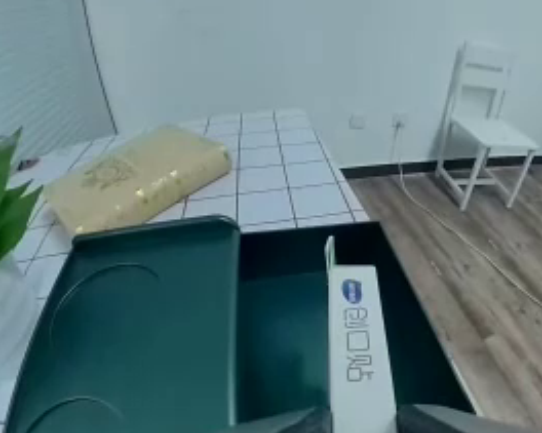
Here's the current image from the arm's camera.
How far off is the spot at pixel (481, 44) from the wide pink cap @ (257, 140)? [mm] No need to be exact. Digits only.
Can't see any wide pink cap.
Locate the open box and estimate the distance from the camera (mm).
(118, 353), 176 mm
